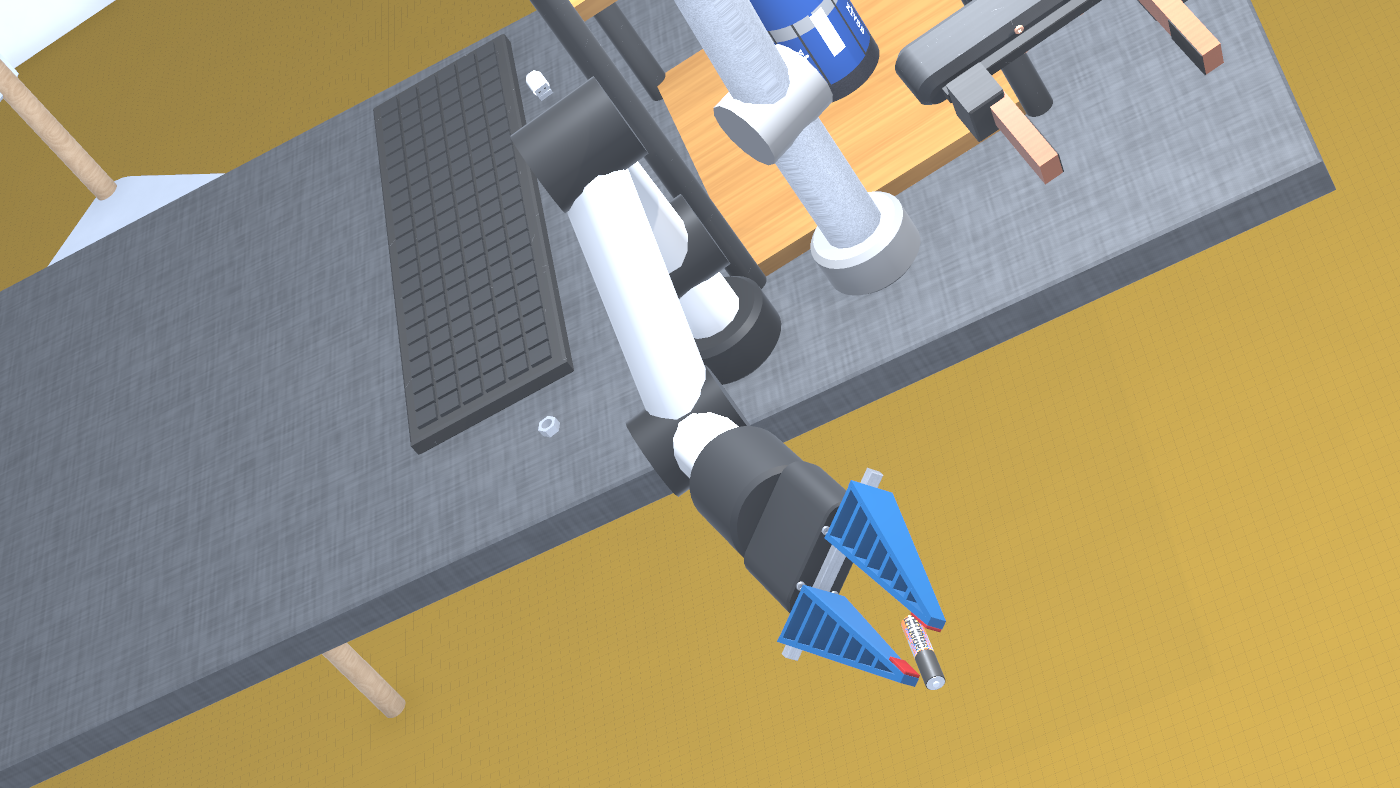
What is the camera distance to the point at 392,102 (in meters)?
2.102

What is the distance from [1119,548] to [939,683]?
1.260 m

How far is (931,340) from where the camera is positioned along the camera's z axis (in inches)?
63.55

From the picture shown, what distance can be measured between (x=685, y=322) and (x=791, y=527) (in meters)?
0.183

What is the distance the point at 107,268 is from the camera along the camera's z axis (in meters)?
2.195

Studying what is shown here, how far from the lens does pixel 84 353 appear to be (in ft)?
6.964

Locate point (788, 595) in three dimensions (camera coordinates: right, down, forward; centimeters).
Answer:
(4.8, 11.0, 137.4)

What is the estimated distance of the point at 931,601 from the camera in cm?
128.9

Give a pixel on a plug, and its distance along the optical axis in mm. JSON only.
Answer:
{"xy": [538, 85], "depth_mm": 2022}

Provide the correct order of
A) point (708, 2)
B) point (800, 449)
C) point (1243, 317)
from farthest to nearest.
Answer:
point (800, 449)
point (1243, 317)
point (708, 2)

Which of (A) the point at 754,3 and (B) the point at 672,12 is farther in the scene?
(B) the point at 672,12

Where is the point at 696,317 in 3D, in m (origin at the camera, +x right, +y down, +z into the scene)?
(-0.002, -0.050, 1.655)

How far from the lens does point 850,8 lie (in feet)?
5.853

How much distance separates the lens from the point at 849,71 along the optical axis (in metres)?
1.791

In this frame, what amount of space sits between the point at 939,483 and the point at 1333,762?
594 mm

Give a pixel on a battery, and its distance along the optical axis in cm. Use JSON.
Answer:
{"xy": [923, 653], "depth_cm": 127.3}

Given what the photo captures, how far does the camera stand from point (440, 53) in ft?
12.333

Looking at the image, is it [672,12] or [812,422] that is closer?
[812,422]

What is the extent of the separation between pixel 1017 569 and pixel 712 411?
108.2 centimetres
